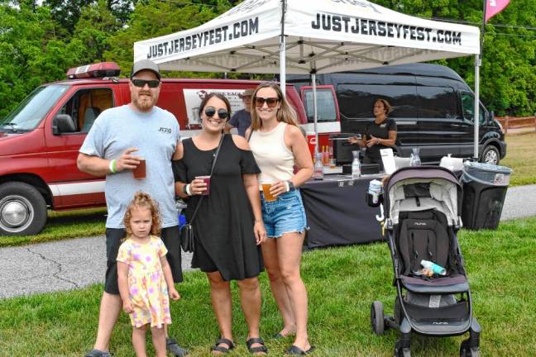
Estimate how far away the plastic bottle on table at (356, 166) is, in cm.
746.9
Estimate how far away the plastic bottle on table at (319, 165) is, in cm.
736.3
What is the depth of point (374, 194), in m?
4.539
